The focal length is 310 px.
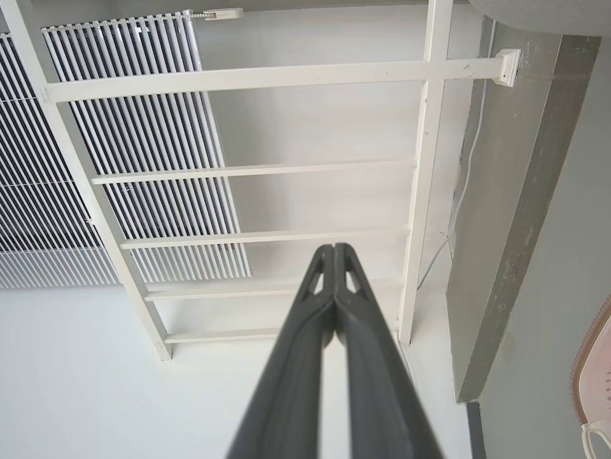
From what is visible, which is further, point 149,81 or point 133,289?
point 133,289

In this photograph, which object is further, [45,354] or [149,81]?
[45,354]

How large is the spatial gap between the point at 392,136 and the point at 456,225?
0.355 m

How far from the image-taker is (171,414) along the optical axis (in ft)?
3.547

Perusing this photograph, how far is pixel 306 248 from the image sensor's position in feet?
3.892

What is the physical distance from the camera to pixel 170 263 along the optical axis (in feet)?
3.410

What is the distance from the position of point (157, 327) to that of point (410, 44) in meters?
1.173

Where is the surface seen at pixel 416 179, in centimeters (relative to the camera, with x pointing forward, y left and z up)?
(77.2, -28.2, 12.6)

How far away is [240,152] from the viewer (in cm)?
102.4

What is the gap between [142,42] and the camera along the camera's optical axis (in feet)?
2.376

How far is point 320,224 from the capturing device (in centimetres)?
113.4

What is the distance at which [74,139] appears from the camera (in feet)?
2.488

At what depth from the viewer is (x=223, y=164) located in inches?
33.44

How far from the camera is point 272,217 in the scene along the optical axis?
1135 millimetres

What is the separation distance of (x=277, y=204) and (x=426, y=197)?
52.3cm

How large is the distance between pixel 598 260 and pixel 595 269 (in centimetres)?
1.8

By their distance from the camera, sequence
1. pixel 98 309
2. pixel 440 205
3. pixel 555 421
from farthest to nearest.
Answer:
pixel 98 309 → pixel 440 205 → pixel 555 421

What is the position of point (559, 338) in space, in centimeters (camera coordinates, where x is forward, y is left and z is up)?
(62.8, -54.9, -23.5)

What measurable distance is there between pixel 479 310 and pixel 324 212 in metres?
0.576

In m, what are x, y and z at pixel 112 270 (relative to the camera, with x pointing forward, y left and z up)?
(1.197, 0.717, -0.154)

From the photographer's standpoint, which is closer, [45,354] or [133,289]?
[133,289]

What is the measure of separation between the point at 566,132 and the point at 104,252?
1.386 meters

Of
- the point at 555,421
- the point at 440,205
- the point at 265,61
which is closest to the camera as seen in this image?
the point at 555,421
